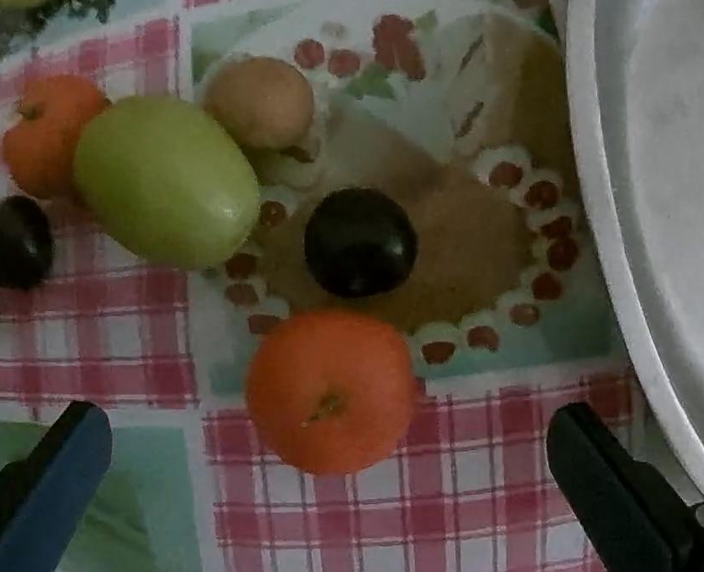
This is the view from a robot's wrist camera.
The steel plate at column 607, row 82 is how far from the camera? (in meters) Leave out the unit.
0.12
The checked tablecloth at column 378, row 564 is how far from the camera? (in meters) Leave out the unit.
0.13
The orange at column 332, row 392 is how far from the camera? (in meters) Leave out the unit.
0.11
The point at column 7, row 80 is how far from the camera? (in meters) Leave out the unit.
0.15
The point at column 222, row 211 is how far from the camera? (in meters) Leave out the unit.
0.11
